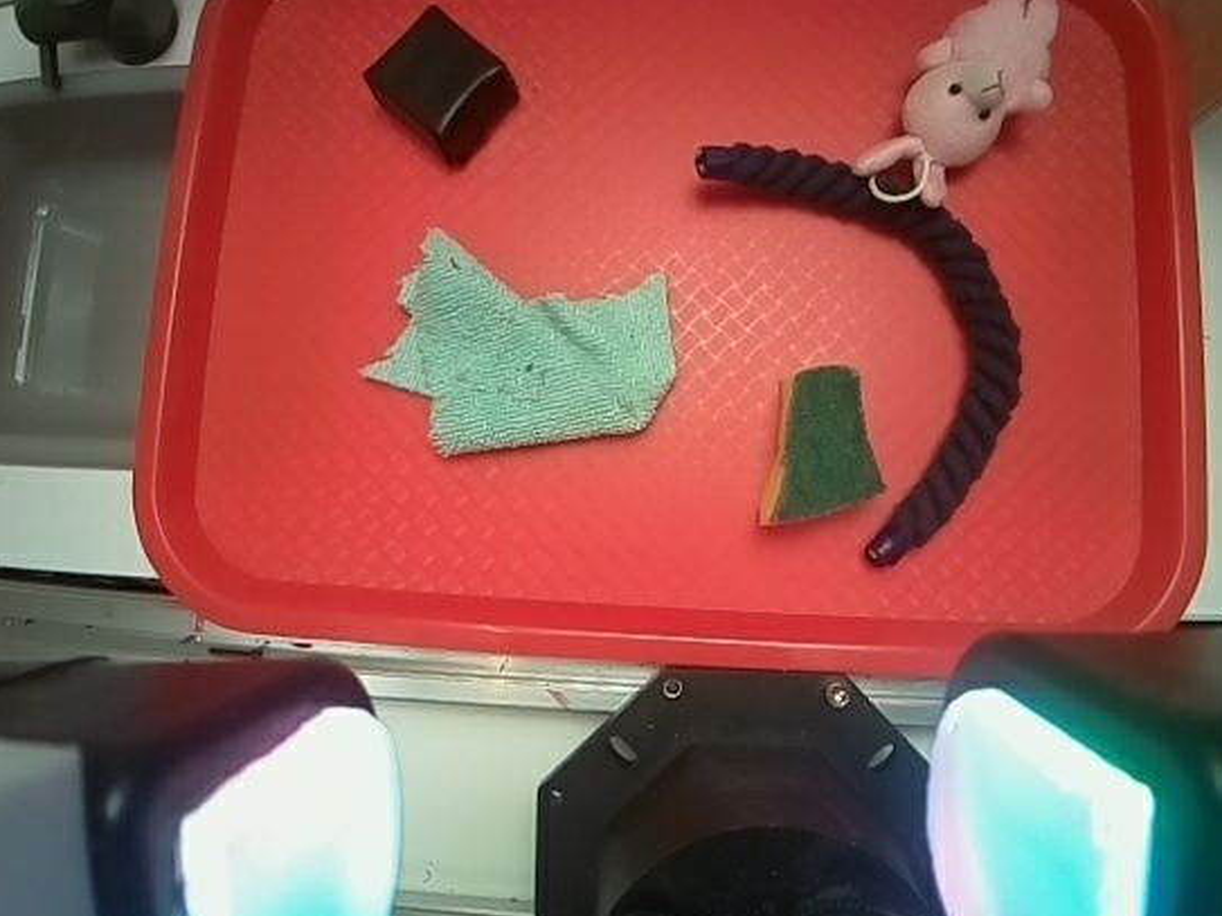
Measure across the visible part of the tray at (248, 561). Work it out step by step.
True size ≈ 40.8 cm
Edge pixels: (162, 261), (1196, 314)
Size in pixels = √((1196 - 162)² + (314 - 261)²) = 1035 px
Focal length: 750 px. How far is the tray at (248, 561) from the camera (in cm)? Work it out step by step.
Depth = focal length × true size / size in pixels = 750 × 40.8 / 1035 = 29.6 cm
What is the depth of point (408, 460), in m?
0.289
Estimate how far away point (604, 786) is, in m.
0.264
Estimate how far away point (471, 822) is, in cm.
27.8
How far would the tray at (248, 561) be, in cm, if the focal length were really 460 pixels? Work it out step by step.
Depth = focal length × true size / size in pixels = 460 × 40.8 / 1035 = 18.1 cm
